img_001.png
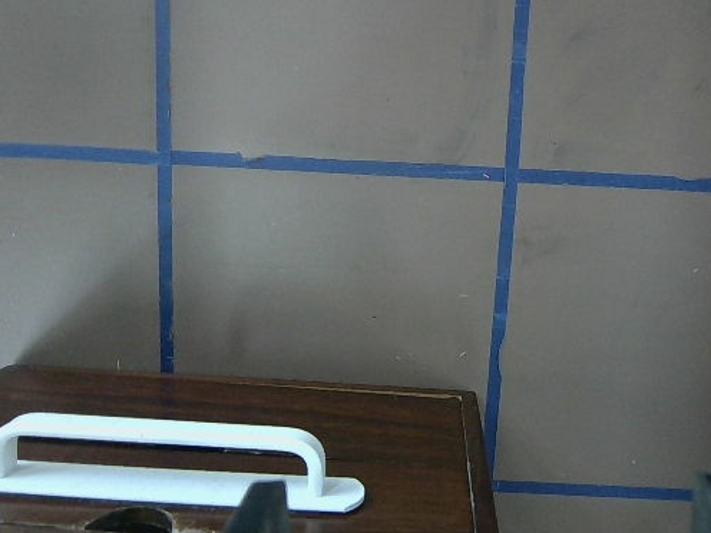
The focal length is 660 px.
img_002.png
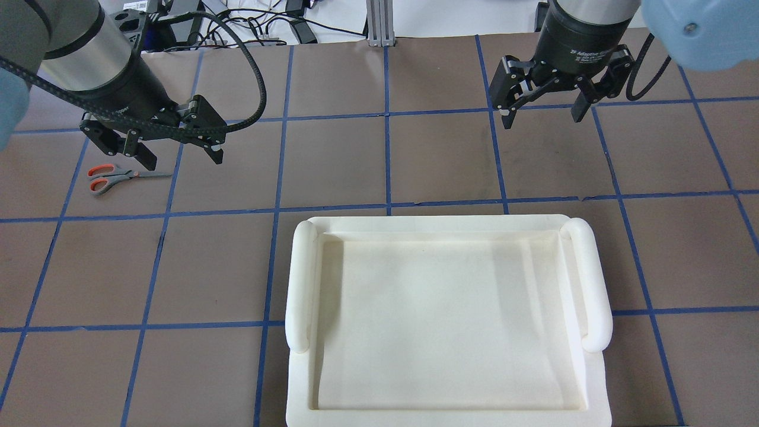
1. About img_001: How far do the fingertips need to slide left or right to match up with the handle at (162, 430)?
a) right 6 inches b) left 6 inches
b)
